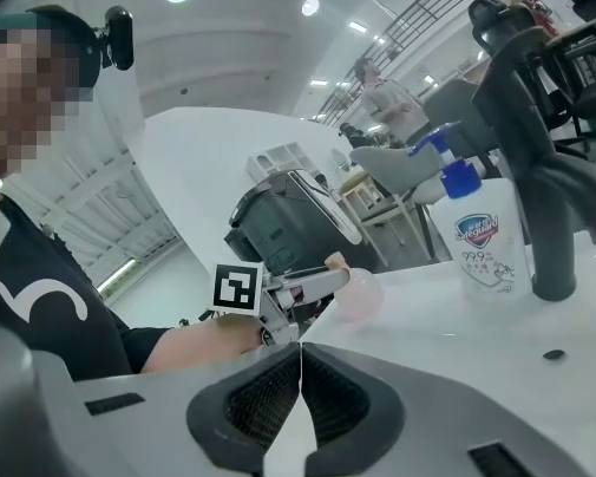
Q1. Is point (385, 355) more distant from the camera than 1 foot? Answer yes or no.
A1. No.

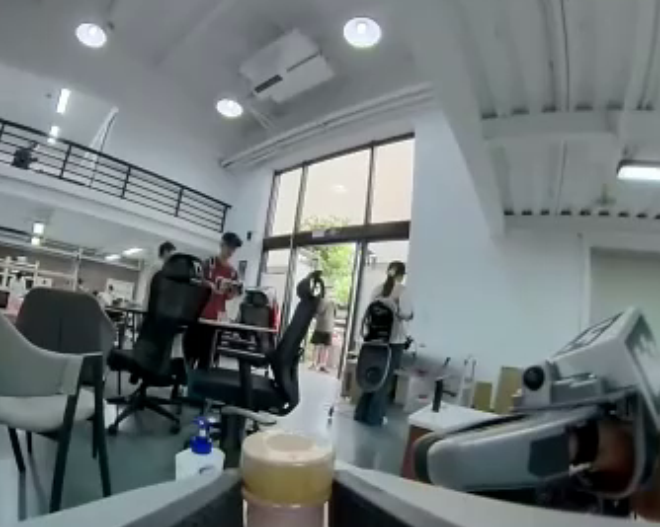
Q2. Is point (192, 75) more distant from the camera than 10 feet? Answer yes or no.
A2. Yes.

